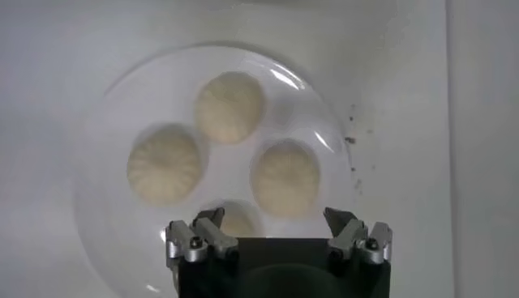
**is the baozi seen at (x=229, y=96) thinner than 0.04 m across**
no

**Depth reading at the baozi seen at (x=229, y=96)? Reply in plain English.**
The distance from the camera to the baozi seen at (x=229, y=96) is 0.311 m.

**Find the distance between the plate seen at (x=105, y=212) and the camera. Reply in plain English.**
The plate seen at (x=105, y=212) sits 0.288 m from the camera.

